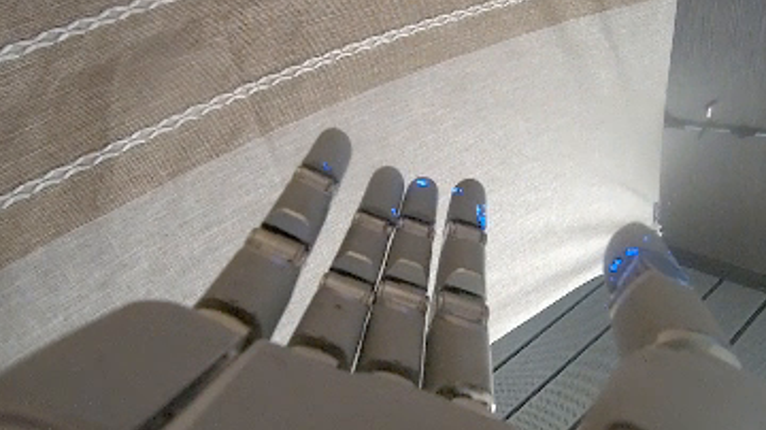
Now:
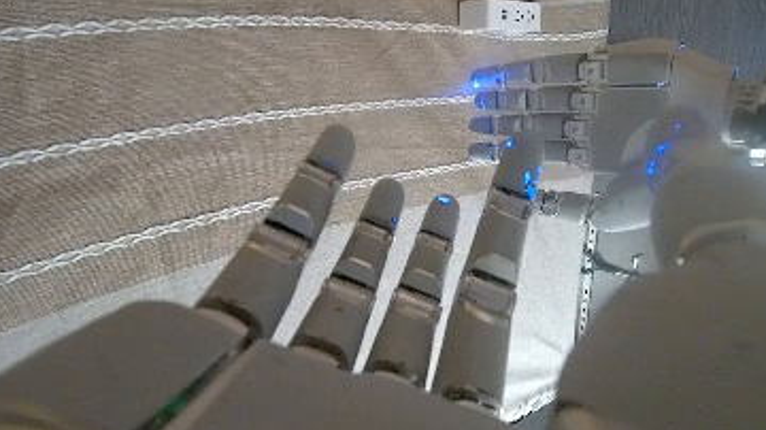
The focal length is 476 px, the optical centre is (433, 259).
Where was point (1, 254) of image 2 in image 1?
[111, 122]
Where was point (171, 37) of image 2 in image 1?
out of view
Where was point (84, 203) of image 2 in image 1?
[175, 62]
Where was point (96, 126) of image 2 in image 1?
out of view
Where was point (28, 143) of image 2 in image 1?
out of view
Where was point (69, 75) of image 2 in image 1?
out of view
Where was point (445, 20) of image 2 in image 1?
out of view
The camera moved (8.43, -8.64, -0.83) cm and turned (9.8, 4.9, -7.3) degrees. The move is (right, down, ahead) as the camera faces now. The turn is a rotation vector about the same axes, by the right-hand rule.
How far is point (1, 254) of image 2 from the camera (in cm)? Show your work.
In image 1: (111, 122)
Lens distortion: small, but non-square pixels can throw off triangulation
Estimated depth ≈ 49.1 cm
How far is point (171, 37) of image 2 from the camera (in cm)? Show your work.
In image 1: out of view, so can't triangulate
Estimated depth ≈ 53.6 cm
